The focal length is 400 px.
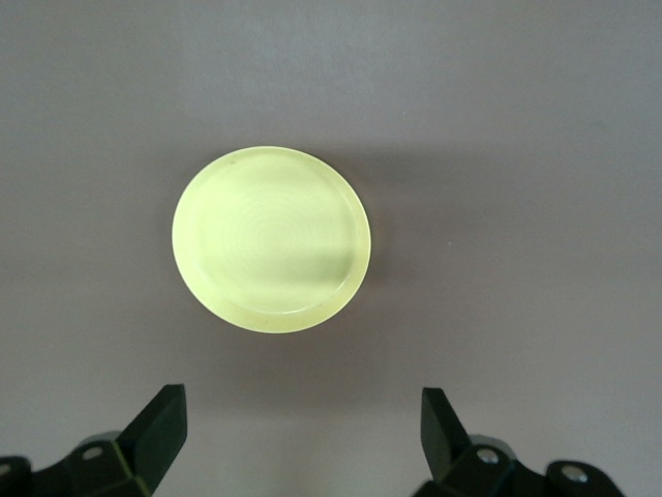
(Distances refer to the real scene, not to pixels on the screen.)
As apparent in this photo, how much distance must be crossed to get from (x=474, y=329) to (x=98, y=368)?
40.9cm

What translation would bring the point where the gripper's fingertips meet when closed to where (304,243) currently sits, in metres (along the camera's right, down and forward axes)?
(-0.017, -0.066, 0.225)

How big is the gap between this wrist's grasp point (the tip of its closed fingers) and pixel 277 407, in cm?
32.0

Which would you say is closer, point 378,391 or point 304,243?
point 304,243

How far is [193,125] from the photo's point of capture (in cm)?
35.3

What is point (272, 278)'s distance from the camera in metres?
0.401

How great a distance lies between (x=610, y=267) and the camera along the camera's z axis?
404 mm

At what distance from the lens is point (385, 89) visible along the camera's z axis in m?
0.345

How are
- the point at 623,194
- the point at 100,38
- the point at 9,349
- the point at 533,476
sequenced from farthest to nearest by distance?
the point at 9,349, the point at 623,194, the point at 100,38, the point at 533,476

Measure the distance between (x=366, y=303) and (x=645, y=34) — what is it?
33.8 centimetres

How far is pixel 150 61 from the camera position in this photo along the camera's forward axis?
33.4cm

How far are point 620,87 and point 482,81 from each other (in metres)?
0.122

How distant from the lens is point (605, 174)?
14.66 inches

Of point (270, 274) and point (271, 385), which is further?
point (271, 385)

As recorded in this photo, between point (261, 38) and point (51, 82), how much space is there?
18.4 cm

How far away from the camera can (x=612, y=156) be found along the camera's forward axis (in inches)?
14.45

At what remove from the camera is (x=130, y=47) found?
33.0cm

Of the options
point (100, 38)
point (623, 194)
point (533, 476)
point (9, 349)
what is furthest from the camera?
point (9, 349)

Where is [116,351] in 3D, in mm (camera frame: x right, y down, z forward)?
(-234, 109, 428)

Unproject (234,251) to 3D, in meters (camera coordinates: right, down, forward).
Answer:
(-0.097, 0.001, 0.390)

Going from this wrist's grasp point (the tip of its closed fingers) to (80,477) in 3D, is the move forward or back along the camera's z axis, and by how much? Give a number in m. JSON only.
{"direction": "back", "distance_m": 0.068}

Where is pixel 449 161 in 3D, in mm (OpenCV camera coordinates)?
(106, -82, 367)

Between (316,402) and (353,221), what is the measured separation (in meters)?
0.217

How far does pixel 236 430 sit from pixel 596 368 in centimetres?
41.5

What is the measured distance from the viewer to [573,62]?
13.38 inches

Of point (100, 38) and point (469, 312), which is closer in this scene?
point (100, 38)

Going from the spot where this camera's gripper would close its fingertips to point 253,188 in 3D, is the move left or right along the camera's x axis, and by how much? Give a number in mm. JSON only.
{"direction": "left", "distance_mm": 63}
